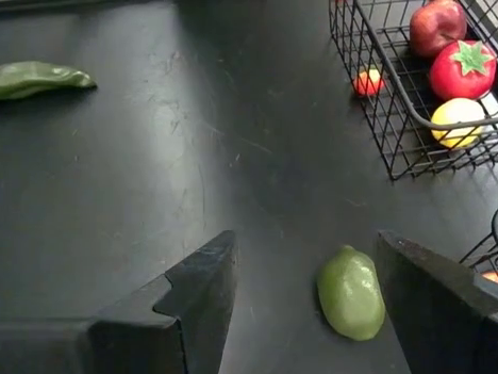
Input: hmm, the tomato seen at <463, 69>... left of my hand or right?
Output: To bring the tool in line with the tomato seen at <463, 69>, nudge it right.
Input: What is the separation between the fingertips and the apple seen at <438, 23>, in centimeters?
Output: The distance from the fingertips to the apple seen at <438, 23> is 41.0 cm.
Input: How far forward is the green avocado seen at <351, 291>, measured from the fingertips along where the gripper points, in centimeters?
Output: Only counting the approach direction, the green avocado seen at <351, 291> is forward of the fingertip plane by 13.4 cm.
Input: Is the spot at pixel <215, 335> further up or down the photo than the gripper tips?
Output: The spot at pixel <215, 335> is further down in the photo.
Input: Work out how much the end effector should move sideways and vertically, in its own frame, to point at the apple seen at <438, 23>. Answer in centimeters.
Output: The in-plane displacement from the gripper axis to the apple seen at <438, 23> amounts to 17.6 cm to the right and 9.6 cm up.
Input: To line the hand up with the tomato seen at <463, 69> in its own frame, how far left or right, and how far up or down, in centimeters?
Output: The sideways and vertical offset from the gripper's axis to the tomato seen at <463, 69> is 18.7 cm to the right and 4.6 cm up.
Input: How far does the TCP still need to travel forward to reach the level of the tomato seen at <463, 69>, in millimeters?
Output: In the gripper's forward direction, the gap from the tips to the tomato seen at <463, 69> measures 303 mm.
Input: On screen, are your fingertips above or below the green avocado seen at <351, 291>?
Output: In the frame, the fingertips are above the green avocado seen at <351, 291>.
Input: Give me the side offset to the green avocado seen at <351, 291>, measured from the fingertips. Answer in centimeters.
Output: Taken left-right from the claw, the green avocado seen at <351, 291> is located 4.4 cm to the right.
